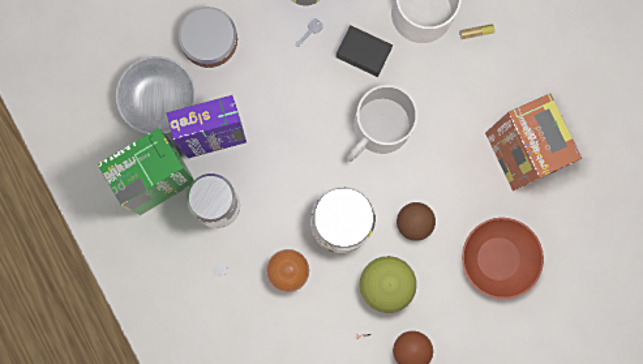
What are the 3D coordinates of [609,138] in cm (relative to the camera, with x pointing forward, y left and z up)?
(148.9, -42.2, 6.3)

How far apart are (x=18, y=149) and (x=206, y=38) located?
3.477 feet

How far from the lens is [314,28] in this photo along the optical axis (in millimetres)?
1496

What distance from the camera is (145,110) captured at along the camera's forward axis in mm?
1476

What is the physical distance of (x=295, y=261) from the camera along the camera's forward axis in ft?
4.61

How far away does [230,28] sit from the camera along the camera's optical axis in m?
1.46

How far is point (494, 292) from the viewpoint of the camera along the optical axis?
1436mm

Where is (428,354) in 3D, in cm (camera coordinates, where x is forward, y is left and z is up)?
(139.8, -14.8, -23.8)

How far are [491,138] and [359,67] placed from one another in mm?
218

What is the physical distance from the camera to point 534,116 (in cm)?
131.9

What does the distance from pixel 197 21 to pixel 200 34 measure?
20 millimetres

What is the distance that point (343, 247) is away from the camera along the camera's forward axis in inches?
53.59

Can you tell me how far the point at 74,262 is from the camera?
2328mm

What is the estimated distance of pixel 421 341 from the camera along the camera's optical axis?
139.9cm

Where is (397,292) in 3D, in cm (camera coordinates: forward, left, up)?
(138.4, -10.4, -15.2)
